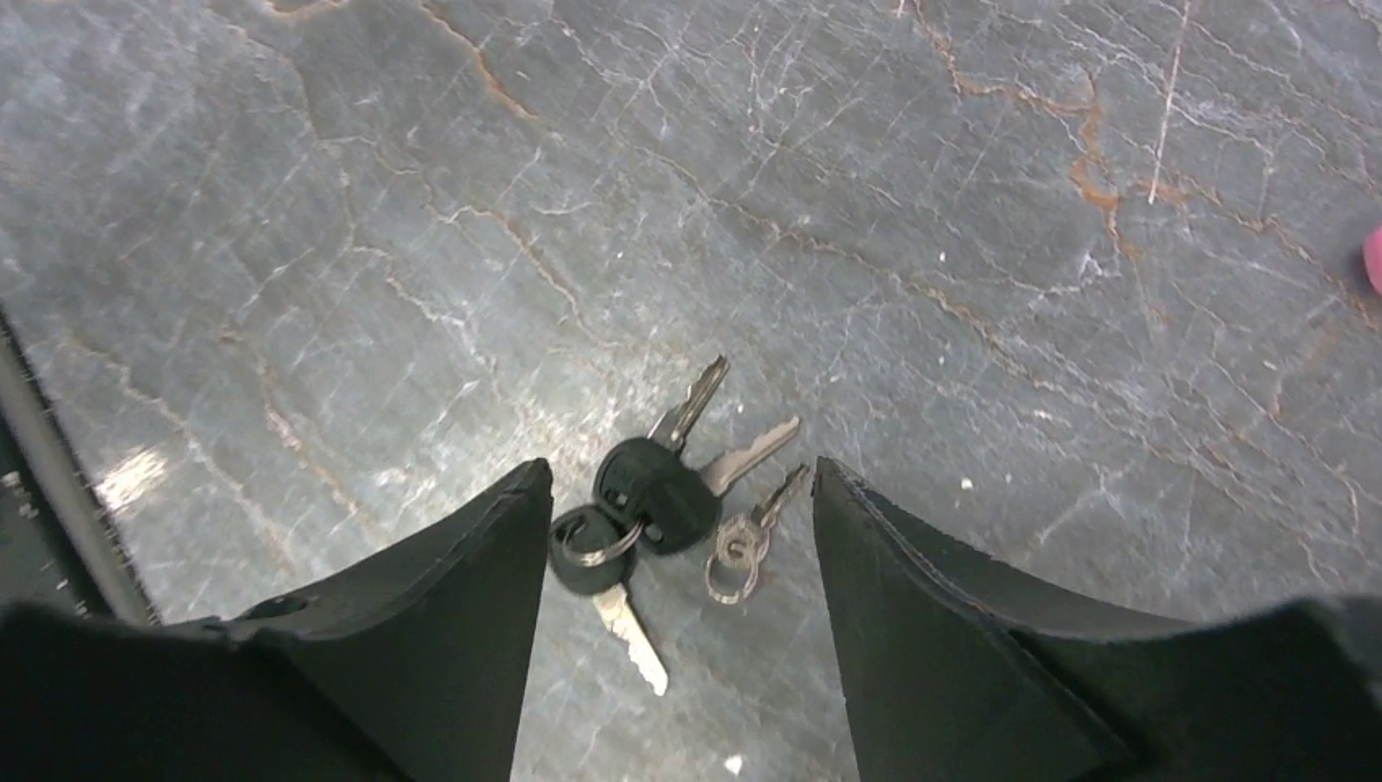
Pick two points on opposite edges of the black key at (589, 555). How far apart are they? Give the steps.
Physical span ≈ 2.4 cm
Edge pixels: (581, 508), (597, 594)
Span in the image = √((597 − 581)² + (594 − 508)²) = 87 px
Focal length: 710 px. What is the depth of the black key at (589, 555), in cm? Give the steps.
Distance from the camera = focal length × physical span ÷ span in the image = 710 × 2.4 ÷ 87 = 19.6 cm
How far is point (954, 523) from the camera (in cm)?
18.6
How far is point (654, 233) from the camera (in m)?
0.21
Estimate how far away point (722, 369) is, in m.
0.20
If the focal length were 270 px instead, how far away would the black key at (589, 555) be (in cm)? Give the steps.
Distance from the camera = focal length × physical span ÷ span in the image = 270 × 2.4 ÷ 87 = 7.4 cm
